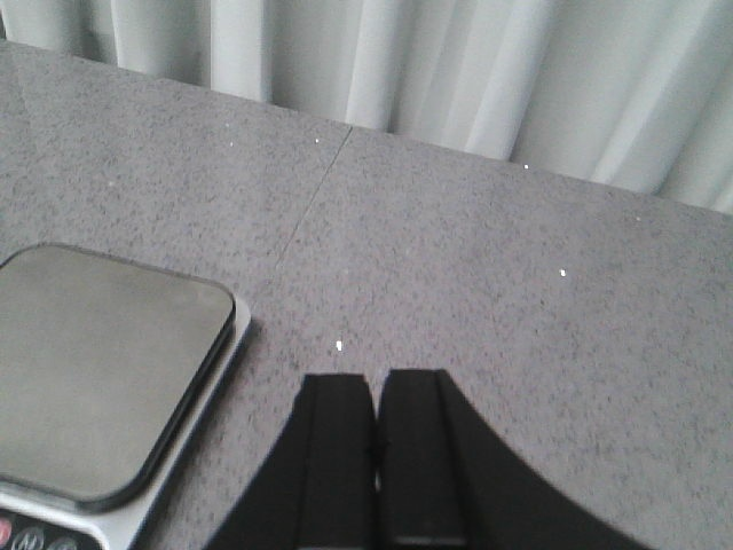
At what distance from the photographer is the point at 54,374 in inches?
10.97

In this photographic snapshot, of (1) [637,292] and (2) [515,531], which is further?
(1) [637,292]

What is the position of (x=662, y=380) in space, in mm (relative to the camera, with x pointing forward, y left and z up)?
(394, -208, -83)

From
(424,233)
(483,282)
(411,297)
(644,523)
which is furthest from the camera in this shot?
(424,233)

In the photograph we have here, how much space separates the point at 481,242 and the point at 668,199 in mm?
254

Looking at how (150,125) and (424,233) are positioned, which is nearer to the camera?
(424,233)

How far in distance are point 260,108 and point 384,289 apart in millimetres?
293

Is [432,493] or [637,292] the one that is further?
[637,292]

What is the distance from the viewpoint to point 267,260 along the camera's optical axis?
1.389ft

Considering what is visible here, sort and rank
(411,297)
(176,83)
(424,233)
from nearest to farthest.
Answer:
1. (411,297)
2. (424,233)
3. (176,83)

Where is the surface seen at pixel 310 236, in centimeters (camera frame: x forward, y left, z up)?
(45.5, 4.2, 2.0)

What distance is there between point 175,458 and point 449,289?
0.23m

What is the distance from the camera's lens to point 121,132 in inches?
20.82

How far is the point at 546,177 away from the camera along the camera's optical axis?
1.958ft

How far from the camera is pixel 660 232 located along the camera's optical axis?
0.55 metres

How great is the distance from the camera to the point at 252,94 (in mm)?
611

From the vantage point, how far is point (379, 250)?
17.92 inches

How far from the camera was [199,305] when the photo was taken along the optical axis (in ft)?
1.07

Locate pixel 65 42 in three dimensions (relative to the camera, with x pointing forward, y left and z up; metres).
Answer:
(0.637, 0.333, 0.245)

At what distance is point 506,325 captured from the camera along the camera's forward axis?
16.22 inches

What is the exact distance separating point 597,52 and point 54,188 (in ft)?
1.64

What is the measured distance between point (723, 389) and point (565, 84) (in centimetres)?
32.2

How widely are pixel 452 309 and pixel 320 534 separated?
1.160 feet
